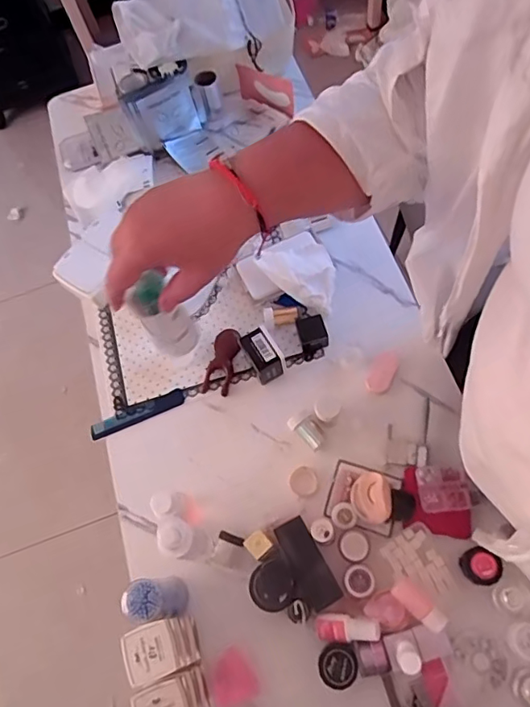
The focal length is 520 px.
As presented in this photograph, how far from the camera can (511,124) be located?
309mm

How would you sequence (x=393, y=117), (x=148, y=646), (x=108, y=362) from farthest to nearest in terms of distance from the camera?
(x=108, y=362) → (x=148, y=646) → (x=393, y=117)

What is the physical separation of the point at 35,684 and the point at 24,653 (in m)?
0.070

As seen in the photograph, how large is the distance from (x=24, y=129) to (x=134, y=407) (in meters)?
1.699

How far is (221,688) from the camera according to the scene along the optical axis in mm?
545

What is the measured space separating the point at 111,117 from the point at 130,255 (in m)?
0.523

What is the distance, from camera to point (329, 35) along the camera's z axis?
6.667 feet

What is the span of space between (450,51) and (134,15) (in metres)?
0.633

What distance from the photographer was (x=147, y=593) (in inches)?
19.94

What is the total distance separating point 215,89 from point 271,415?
0.537 metres

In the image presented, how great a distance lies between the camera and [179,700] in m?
0.460

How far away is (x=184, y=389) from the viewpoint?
2.262 feet

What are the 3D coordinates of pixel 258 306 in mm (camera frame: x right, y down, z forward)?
(-9, -64, 706)

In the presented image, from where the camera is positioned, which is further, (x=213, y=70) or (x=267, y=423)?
(x=213, y=70)

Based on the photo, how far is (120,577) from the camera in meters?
1.339

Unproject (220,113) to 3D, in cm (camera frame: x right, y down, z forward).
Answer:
(-7.5, -40.4, 87.7)

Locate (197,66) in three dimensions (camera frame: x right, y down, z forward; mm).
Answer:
(-104, -445, 806)

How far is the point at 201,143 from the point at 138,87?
122mm

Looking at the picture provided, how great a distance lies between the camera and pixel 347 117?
39.5 centimetres

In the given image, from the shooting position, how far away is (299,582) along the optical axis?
1.851 ft

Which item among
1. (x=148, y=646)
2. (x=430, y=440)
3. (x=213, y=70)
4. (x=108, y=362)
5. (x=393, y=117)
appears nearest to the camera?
(x=393, y=117)

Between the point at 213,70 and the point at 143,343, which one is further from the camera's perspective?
the point at 213,70

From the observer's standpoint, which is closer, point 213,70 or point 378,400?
point 378,400
